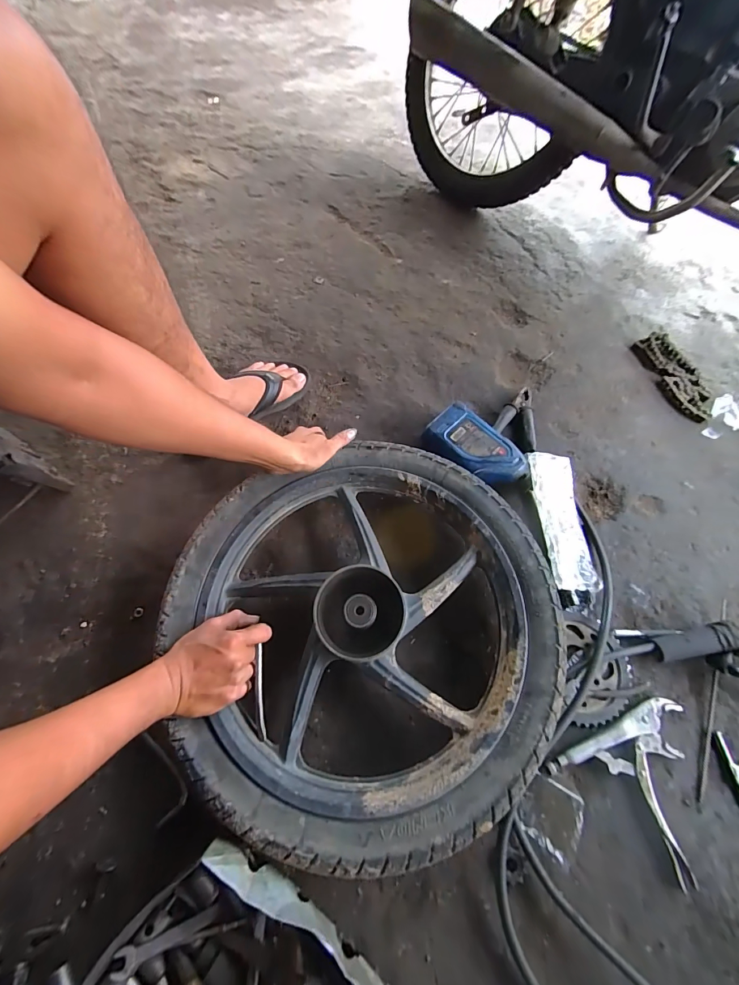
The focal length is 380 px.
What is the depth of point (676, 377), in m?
0.822
